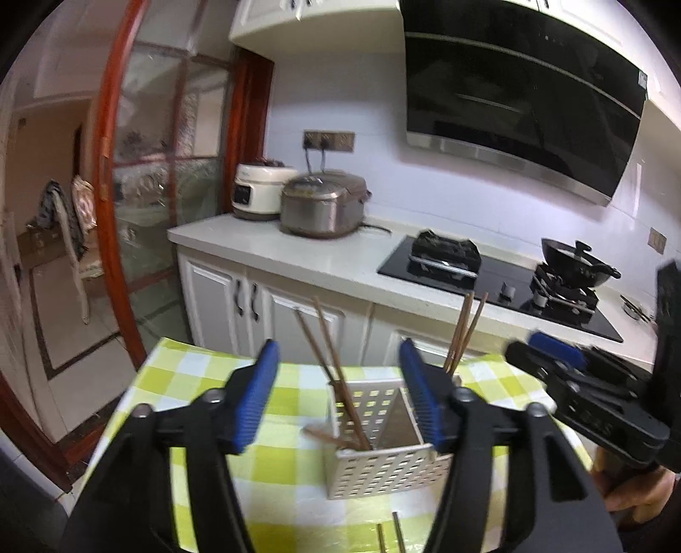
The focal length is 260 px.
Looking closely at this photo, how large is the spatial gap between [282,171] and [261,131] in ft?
1.367

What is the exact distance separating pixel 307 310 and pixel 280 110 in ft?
3.402

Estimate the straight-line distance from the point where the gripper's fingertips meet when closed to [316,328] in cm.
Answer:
59.4

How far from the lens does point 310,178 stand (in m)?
0.826

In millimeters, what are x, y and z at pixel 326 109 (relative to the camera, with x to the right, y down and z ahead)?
(-62, -783, 1024)

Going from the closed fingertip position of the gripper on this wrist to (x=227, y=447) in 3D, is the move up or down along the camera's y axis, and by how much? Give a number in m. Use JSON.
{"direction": "down", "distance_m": 0.018}

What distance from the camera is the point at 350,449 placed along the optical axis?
17.2cm

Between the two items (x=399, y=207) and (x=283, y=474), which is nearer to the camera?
(x=283, y=474)

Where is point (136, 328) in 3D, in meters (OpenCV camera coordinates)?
(-0.870, 0.206, 0.864)

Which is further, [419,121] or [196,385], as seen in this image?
[419,121]

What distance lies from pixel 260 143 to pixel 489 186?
109.7 cm

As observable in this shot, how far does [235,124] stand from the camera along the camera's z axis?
1.071 metres

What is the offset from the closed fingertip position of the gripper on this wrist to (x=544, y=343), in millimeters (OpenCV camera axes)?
(170, 18, 34)

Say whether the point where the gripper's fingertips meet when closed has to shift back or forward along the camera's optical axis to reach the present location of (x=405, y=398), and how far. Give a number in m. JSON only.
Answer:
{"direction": "forward", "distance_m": 0.111}

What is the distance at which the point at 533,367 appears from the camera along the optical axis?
5.17 inches

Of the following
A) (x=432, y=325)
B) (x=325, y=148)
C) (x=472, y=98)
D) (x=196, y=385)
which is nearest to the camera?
(x=196, y=385)

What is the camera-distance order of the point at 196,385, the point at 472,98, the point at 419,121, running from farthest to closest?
the point at 419,121 → the point at 472,98 → the point at 196,385

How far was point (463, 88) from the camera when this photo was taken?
2.020 ft

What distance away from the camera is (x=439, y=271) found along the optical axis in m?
0.695

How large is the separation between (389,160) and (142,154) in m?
1.020

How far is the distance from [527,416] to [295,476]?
0.990 ft

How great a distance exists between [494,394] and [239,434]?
502mm

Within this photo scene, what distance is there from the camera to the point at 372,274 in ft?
2.086

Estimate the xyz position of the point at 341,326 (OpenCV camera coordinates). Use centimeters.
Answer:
(0.6, 12.1, 67.8)

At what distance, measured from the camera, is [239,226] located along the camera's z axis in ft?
3.037

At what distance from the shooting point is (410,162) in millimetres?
982
